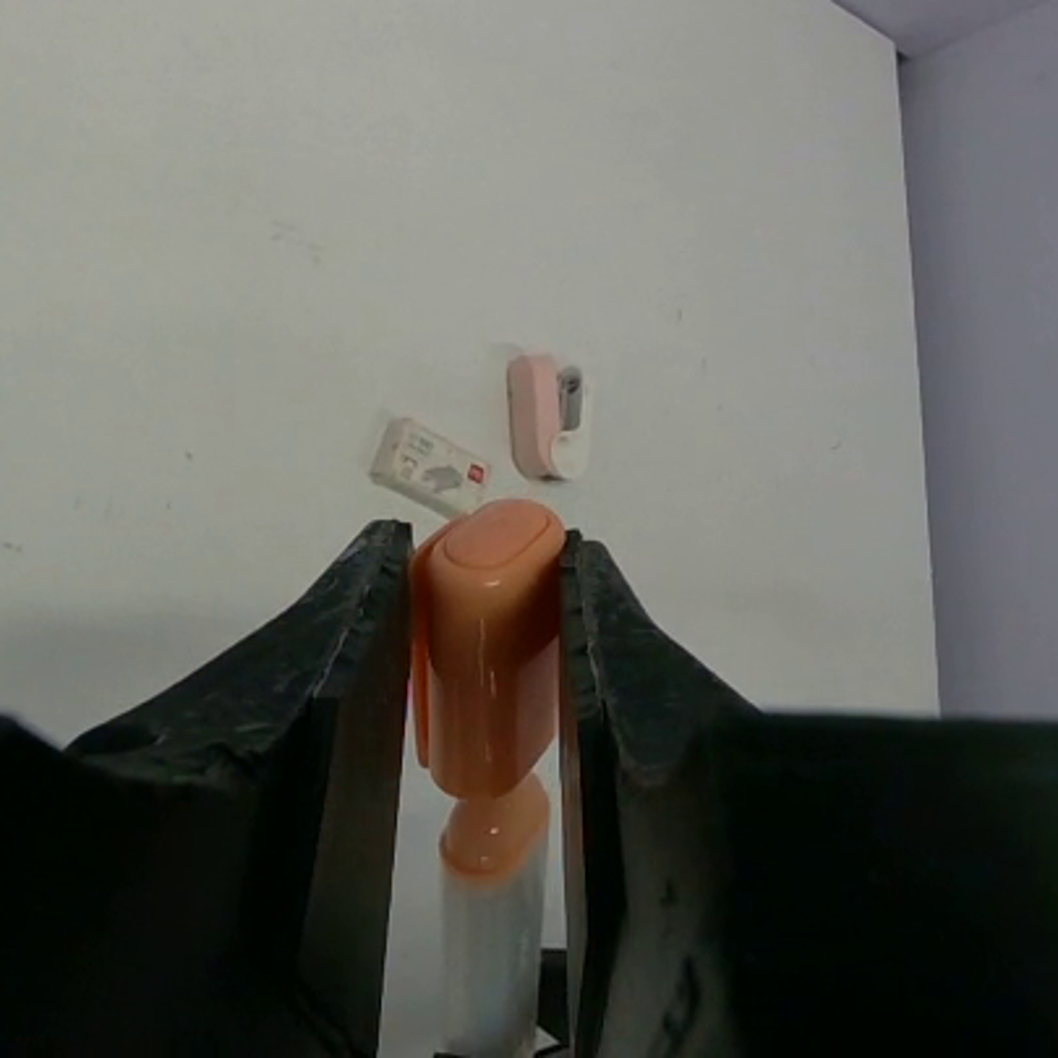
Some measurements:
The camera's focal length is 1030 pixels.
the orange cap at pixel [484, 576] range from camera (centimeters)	13.2
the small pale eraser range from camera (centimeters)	48.6
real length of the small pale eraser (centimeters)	5.8
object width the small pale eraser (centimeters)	3.2
